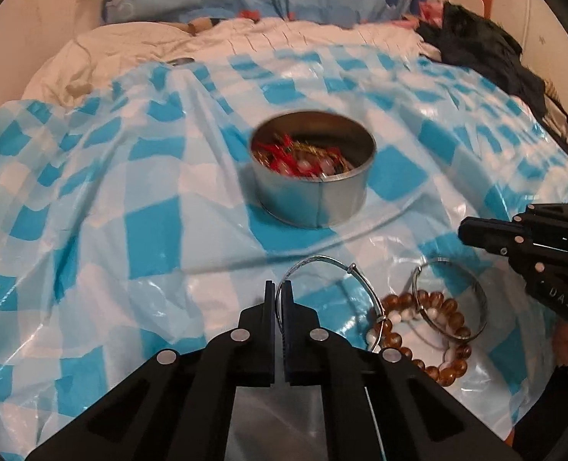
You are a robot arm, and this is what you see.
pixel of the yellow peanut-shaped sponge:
yellow peanut-shaped sponge not visible
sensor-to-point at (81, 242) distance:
145 mm
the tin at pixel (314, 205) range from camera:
161 mm
